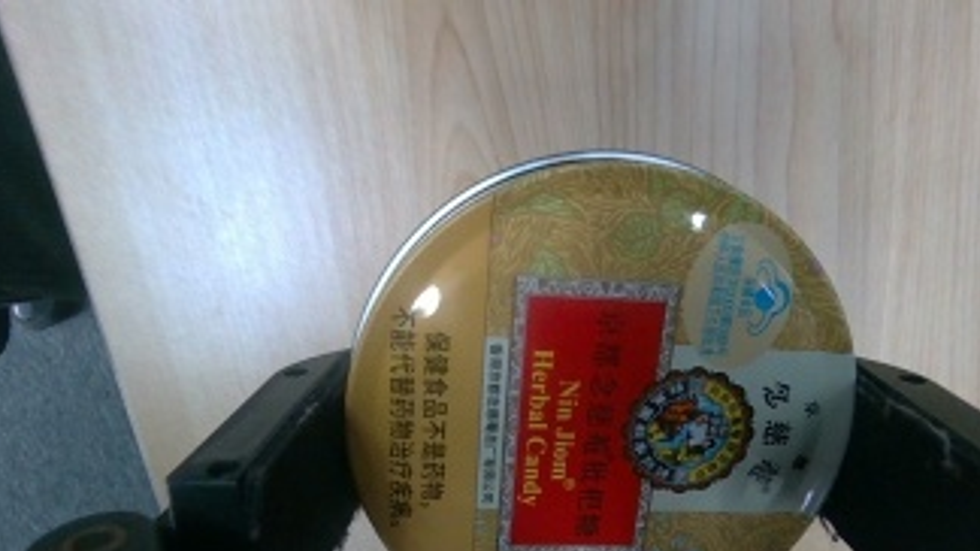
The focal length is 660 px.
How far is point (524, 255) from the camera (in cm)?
7.7
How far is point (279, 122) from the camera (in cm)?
20.2
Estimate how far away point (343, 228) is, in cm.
21.4
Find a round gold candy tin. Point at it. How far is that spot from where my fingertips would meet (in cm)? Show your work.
Where the fingertips would meet: at (576, 413), depth ≈ 11.2 cm
Round gold candy tin: at (603, 373), depth ≈ 8.2 cm
Forward = object depth − fingertip depth = 8.2 − 11.2 = -3.0 cm
Right of the fingertips ≈ 0.1 cm
Down from the fingertips ≈ -0.7 cm
Straight-line distance = √(forward² + right² + down²) = √((-3.0)² + 0.1² + (-0.7)²) = 3.1 cm
